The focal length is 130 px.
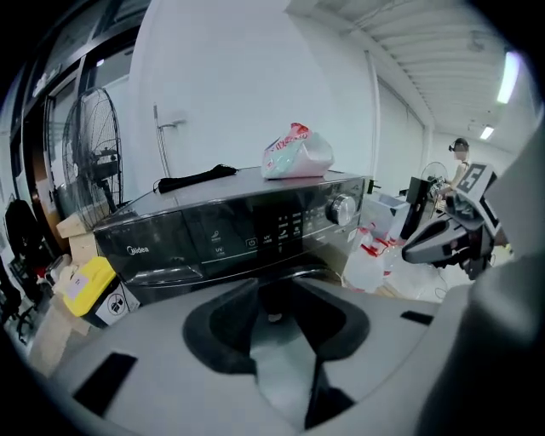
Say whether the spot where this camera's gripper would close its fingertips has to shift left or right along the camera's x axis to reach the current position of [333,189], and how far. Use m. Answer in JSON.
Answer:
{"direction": "right", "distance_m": 0.109}

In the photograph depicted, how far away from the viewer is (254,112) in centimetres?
72.4

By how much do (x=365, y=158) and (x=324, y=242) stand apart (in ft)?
5.159

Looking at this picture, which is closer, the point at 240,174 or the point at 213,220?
the point at 213,220

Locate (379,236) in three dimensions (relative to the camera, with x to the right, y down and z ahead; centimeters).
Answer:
(99.5, 17.4, 98.9)

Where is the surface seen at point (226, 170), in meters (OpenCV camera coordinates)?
(-0.161, -0.163, 0.414)

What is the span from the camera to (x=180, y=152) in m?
0.663

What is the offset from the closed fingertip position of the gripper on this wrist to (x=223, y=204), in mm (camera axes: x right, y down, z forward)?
(-75, -71, 57)

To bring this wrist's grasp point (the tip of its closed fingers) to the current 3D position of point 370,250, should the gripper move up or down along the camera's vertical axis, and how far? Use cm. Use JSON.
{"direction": "down", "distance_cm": 14.0}

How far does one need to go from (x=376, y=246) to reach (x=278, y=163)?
0.810 m

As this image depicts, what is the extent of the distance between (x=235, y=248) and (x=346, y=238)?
0.284 metres

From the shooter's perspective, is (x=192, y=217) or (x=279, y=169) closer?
(x=192, y=217)

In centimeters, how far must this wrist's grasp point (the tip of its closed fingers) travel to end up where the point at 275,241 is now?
11.0

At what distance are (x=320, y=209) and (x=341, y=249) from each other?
7.08 inches

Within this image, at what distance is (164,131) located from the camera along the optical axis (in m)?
0.571

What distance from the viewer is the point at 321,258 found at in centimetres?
30.0

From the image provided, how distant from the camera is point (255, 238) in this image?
0.665ft

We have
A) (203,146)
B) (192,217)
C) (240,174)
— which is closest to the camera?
(192,217)

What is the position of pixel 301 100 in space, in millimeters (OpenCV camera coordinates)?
(227, -918, 777)

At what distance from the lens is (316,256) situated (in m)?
0.286

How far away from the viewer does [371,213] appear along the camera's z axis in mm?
1128

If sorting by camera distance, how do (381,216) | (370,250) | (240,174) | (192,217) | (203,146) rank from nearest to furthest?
(192,217) < (240,174) < (370,250) < (203,146) < (381,216)

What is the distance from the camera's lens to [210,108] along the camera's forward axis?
62.1cm

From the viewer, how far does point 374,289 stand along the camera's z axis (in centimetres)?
67.9

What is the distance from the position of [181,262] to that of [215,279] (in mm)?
68

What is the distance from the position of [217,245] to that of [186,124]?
887 mm

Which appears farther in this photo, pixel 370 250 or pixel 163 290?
pixel 370 250
